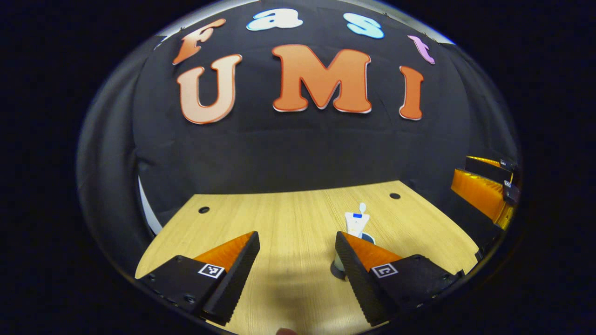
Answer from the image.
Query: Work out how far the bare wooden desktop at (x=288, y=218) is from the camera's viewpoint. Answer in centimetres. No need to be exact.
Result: 51
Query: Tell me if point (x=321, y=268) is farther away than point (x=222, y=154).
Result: No.
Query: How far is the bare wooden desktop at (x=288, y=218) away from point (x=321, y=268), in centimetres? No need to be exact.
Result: 25
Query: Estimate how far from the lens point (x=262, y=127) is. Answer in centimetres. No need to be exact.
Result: 55
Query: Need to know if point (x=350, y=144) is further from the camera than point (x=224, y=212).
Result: Yes.
